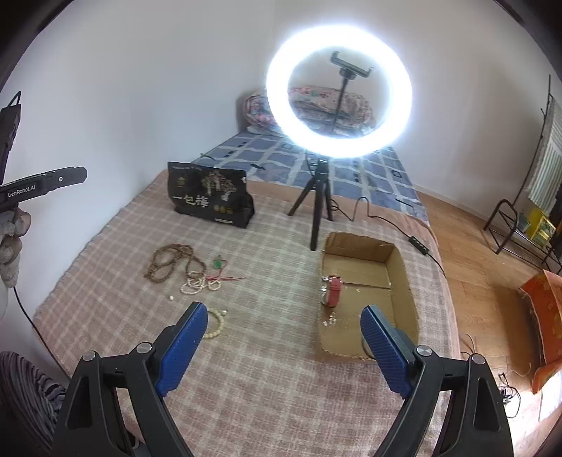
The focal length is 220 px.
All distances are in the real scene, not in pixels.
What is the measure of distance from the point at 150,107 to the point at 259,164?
1.600 feet

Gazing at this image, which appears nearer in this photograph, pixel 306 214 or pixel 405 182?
pixel 306 214

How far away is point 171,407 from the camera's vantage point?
229mm

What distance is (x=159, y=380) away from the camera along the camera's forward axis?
5.5 cm

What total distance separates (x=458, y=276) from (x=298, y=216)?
1.03m

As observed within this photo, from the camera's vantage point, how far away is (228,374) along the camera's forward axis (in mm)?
286

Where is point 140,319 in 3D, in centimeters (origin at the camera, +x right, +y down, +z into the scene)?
(-26.9, 14.2, 32.8)

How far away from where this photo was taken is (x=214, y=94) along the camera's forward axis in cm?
81.2

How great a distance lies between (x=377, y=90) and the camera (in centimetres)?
116.8

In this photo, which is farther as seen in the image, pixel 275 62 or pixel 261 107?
pixel 261 107

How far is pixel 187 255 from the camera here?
447 millimetres

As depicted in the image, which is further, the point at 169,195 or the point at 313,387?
the point at 169,195

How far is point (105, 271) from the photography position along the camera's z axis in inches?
15.17

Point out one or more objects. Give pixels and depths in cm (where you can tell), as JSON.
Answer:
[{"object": "white pearl strand", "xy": [198, 284]}, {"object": "cream bead bracelet", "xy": [215, 325]}, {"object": "tripod", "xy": [339, 91]}, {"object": "open cardboard box", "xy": [402, 266], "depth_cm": 39.5}, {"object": "brown wooden bead necklace", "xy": [169, 262]}, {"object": "red watch", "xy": [331, 289], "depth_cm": 35.2}]

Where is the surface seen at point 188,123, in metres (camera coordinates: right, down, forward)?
(-0.393, -0.505, 0.743)

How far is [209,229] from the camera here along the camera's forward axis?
1.697 ft

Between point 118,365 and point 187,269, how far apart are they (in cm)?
39.3

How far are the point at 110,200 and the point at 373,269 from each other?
0.76 meters
